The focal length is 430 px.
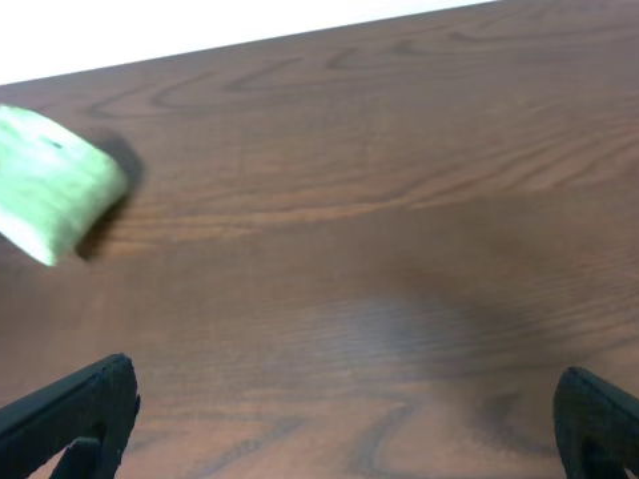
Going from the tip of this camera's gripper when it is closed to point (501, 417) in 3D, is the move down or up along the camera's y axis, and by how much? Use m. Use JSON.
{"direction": "down", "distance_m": 0.091}

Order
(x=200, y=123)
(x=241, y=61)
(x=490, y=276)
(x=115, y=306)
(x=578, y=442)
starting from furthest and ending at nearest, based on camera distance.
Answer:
(x=241, y=61) > (x=200, y=123) > (x=115, y=306) > (x=490, y=276) > (x=578, y=442)

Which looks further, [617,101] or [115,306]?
[617,101]

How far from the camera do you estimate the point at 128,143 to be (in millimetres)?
538

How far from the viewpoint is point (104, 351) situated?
382 millimetres

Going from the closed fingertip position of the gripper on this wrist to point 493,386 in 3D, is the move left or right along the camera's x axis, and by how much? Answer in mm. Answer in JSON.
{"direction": "right", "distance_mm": 122}

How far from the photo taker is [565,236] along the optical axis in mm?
366

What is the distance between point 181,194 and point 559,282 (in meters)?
0.378

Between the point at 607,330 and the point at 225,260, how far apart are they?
328 mm

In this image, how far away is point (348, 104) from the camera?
1.681 feet

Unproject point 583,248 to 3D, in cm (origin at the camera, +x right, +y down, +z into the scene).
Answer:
(22.7, 0.7, 35.7)

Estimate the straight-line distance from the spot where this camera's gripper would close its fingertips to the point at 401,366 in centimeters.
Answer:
25.0

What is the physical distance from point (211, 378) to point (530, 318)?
0.850ft

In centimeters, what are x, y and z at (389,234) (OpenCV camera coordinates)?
(6.5, -0.4, 39.9)

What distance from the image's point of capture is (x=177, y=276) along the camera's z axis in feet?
1.361

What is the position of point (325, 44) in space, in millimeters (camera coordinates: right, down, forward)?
(9, -268, 591)

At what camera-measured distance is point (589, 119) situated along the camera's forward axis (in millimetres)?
437

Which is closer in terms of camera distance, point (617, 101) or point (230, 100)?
point (617, 101)

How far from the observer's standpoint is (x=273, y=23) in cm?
62.0

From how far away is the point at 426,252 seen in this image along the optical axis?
1.253 ft

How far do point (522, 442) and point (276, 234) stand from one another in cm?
26.7

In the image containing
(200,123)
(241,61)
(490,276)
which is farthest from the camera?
(241,61)

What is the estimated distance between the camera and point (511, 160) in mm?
424

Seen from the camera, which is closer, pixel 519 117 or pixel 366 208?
pixel 366 208

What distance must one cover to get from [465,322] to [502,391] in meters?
0.058

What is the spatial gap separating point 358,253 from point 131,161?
0.997ft

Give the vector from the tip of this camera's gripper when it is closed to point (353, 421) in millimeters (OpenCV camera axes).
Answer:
(20, 98, 219)
